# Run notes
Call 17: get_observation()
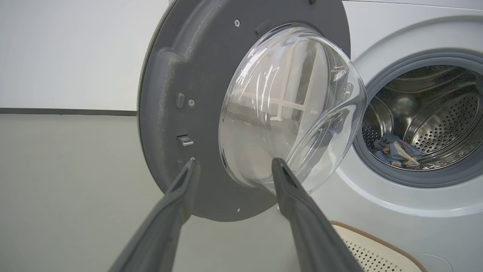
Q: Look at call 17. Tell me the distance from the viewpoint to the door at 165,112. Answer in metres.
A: 0.165 m
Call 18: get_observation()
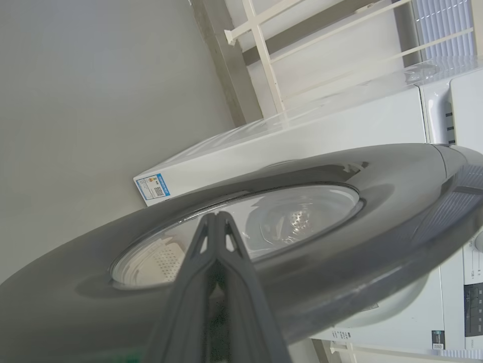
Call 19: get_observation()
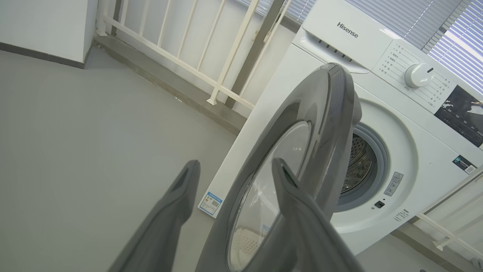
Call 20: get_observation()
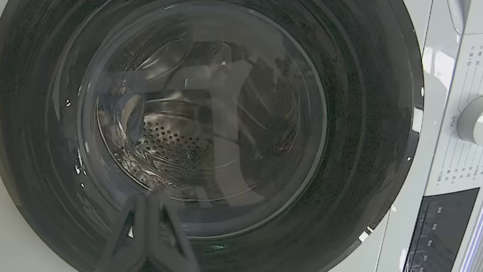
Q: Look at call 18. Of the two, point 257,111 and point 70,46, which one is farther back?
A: point 257,111
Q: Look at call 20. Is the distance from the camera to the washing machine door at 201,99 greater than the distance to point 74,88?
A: yes
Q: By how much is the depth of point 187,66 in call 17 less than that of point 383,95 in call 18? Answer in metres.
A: 0.218 m
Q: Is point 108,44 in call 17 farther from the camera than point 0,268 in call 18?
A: yes
